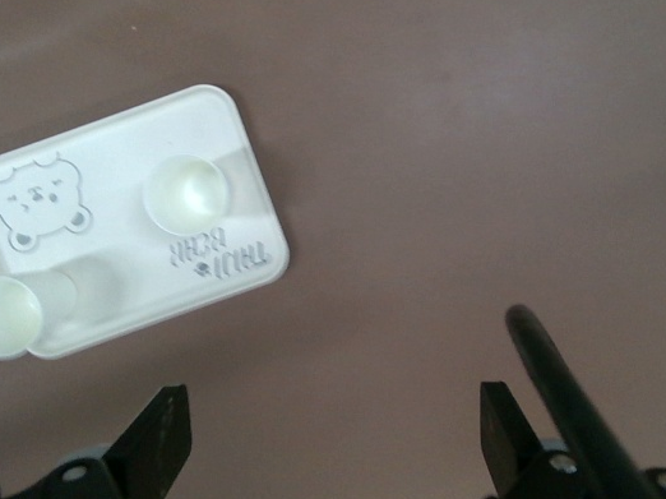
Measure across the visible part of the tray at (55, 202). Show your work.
Real span ≈ 22.4 cm
Edge pixels: (88, 123), (158, 321)
Apparent span = √((158 - 88)² + (321 - 123)²) = 210 px
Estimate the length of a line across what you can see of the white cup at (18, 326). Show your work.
Real span ≈ 7.2 cm
Edge pixels: (13, 277), (21, 355)
Apparent span = √((21 - 13)² + (355 - 277)²) = 78 px
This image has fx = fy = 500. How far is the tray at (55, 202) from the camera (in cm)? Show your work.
Distance from the camera = focal length · real span / apparent span = 500 · 22.4 / 210 = 53.3 cm
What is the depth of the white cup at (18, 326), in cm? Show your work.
Distance from the camera = focal length · real span / apparent span = 500 · 7.2 / 78 = 46.2 cm
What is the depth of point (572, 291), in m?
0.553
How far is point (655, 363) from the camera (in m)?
0.562
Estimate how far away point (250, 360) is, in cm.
54.9
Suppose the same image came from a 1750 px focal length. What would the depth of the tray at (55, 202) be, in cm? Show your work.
Distance from the camera = focal length · real span / apparent span = 1750 · 22.4 / 210 = 186.7 cm
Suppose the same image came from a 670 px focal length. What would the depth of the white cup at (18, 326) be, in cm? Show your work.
Distance from the camera = focal length · real span / apparent span = 670 · 7.2 / 78 = 61.8 cm
